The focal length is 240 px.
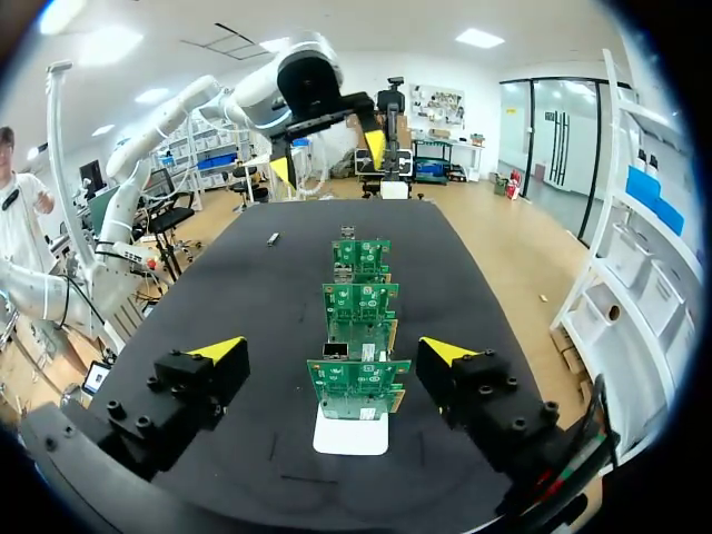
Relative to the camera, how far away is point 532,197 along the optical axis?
3039 millimetres

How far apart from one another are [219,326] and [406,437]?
0.324 m

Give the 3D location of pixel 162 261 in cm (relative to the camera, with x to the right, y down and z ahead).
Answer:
(-194.1, 3.4, 202.6)

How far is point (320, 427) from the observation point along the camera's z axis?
21.0cm

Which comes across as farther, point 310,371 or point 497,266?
point 497,266

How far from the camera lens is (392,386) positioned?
14.9cm

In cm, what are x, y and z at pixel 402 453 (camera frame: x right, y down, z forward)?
(6.5, 20.7, 17.9)

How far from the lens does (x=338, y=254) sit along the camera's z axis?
27.1 centimetres

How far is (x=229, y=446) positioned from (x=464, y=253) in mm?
571

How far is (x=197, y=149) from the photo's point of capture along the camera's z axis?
3494 millimetres

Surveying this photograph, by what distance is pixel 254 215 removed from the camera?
753mm

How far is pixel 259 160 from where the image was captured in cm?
237.8

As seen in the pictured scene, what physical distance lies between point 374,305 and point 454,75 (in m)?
4.682

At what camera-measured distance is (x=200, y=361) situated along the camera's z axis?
6.7 cm

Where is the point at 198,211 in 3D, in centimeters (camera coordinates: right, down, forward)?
(-230.2, -75.9, 324.6)

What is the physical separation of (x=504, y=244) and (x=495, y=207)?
3.694ft

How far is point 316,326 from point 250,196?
2.204m

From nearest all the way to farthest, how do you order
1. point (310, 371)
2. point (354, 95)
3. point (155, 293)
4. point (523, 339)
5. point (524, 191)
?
point (310, 371)
point (354, 95)
point (523, 339)
point (155, 293)
point (524, 191)

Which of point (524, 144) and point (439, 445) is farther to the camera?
point (524, 144)

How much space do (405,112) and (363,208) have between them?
3.665m

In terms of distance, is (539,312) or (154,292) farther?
(154,292)

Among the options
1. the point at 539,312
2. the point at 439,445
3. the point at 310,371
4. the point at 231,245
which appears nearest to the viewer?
the point at 310,371

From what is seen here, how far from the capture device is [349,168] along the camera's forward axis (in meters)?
3.630
